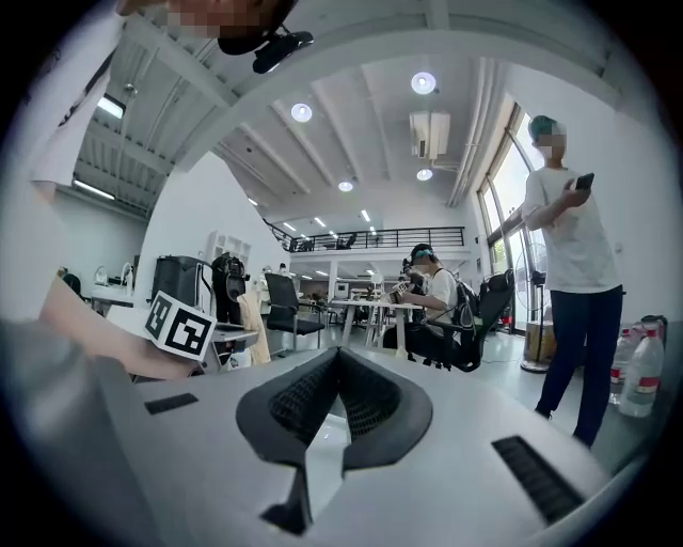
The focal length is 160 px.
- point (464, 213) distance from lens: 4.4 meters
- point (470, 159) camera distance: 3.0 meters
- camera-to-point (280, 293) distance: 1.7 meters
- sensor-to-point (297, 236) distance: 7.9 meters
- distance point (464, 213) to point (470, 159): 1.9 meters
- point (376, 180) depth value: 5.9 meters
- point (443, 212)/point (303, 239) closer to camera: point (443, 212)
